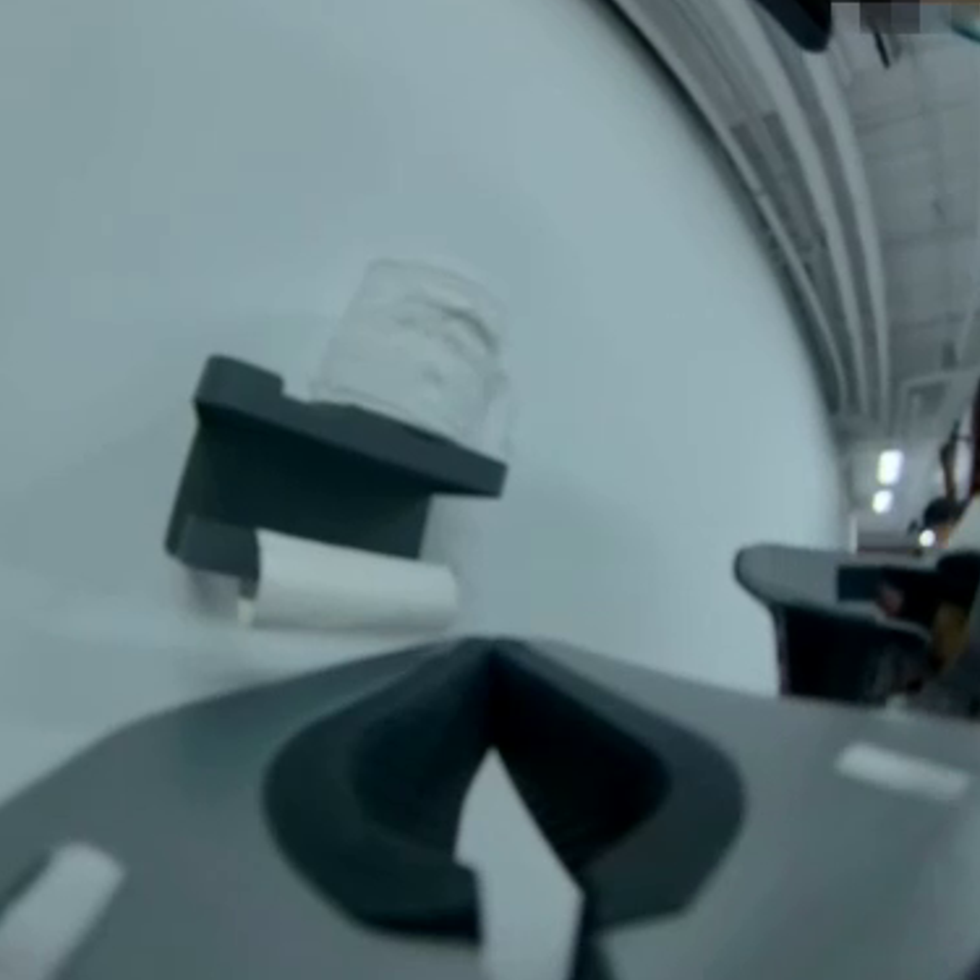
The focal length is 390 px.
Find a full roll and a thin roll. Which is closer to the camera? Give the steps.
Full roll: at (414, 348), depth ≈ 19.4 cm
Thin roll: at (351, 594), depth ≈ 16.3 cm
Compare the depths: 16.3 < 19.4
Answer: thin roll
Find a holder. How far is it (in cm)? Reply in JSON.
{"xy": [335, 479], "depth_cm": 24.8}
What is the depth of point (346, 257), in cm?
27.2
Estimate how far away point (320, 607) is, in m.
0.152
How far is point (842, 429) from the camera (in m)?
3.071
